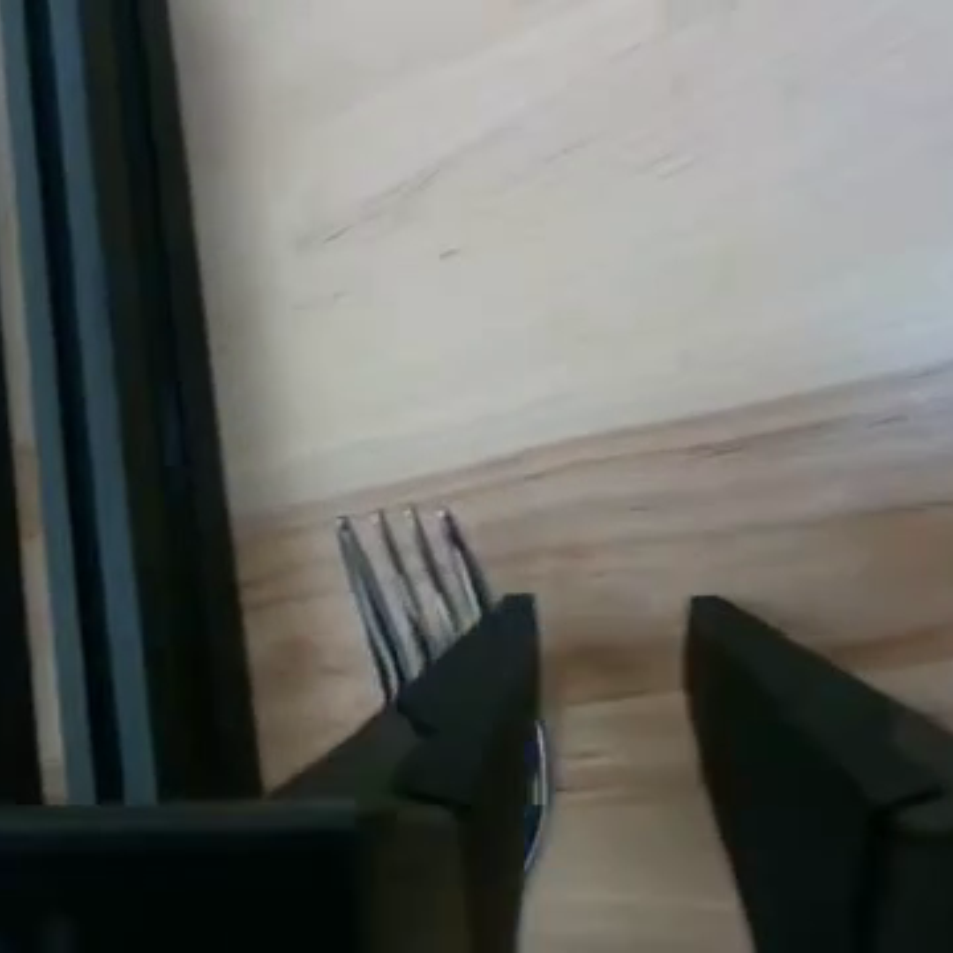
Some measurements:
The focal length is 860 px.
Q: To put a marker next to the pale silver fork at 419,596 on the side nearest the black frame rail at 75,398, should it go on the right or left of the pale silver fork at 419,596 in the photo?
A: Left.
Q: If the black frame rail at 75,398 and the pale silver fork at 419,596 were packed in a box in reverse order from how the photo shows them, which side would the pale silver fork at 419,596 be on, left or right?
A: Left.
